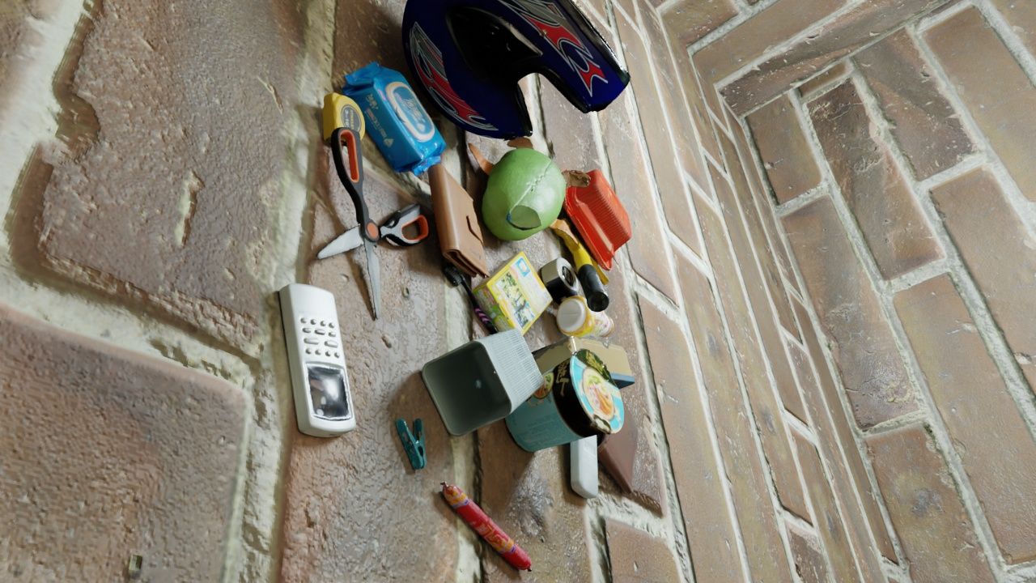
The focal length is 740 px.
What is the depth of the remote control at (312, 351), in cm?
70.2
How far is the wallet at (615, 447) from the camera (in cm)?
109.8
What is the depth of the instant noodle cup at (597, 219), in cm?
132.9
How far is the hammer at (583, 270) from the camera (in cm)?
115.4
